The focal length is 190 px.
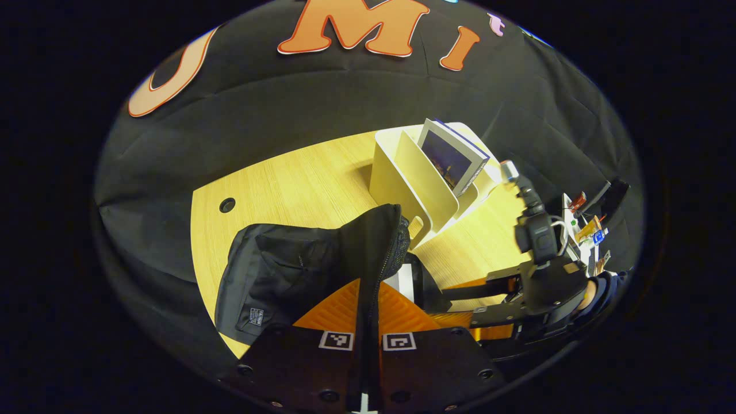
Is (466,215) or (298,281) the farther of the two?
(466,215)

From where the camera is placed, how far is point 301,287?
0.29 metres

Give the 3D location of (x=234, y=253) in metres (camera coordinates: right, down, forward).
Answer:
(-0.259, 0.095, 0.285)

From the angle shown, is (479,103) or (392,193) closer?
(392,193)

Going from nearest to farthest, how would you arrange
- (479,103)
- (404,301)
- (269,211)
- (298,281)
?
(404,301), (298,281), (269,211), (479,103)

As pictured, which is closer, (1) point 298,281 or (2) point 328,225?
(1) point 298,281

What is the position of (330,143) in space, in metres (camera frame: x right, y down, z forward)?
(-0.122, -0.258, 0.568)

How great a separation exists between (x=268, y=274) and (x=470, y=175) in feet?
1.46

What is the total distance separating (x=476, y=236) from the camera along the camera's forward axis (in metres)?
0.46

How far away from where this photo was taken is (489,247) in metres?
0.44

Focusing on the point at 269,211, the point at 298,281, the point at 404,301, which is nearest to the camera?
the point at 404,301

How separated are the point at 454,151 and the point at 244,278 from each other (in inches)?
19.28

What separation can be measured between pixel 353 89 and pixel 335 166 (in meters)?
0.26

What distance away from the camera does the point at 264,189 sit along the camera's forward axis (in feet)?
1.45

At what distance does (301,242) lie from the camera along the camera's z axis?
0.33 metres

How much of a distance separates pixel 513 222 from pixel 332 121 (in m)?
0.73

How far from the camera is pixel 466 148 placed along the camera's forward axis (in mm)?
293

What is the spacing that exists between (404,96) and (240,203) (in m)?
0.63

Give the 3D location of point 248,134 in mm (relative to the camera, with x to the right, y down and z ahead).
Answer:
(-304, -223, 361)

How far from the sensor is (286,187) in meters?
0.46

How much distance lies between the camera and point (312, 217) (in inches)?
16.68

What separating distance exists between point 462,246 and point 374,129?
53.7cm

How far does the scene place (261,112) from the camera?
0.33 metres
